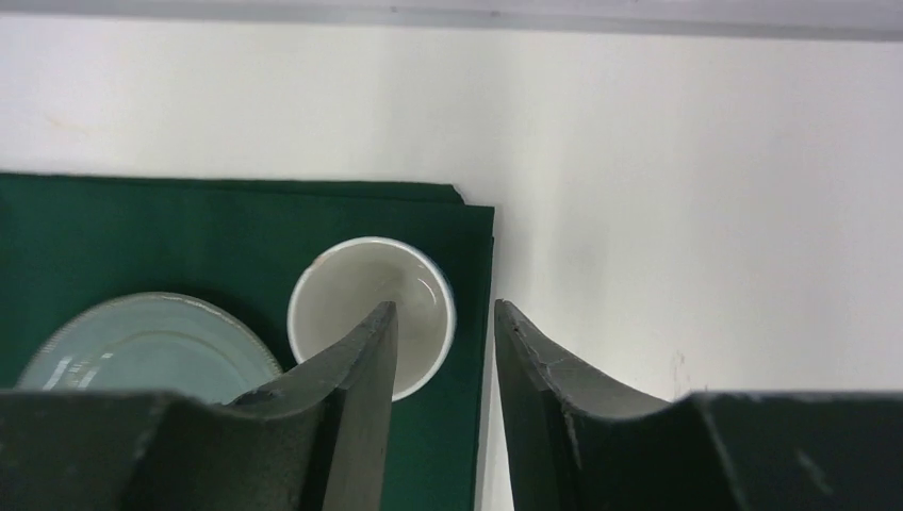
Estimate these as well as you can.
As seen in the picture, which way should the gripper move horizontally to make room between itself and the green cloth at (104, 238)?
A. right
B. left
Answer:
A. right
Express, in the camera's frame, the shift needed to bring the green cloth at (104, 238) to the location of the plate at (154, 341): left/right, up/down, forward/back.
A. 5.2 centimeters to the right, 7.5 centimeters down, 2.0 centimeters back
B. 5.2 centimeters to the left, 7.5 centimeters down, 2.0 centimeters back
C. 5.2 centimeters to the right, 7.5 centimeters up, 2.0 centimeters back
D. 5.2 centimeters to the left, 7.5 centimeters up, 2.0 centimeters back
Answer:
A. 5.2 centimeters to the right, 7.5 centimeters down, 2.0 centimeters back
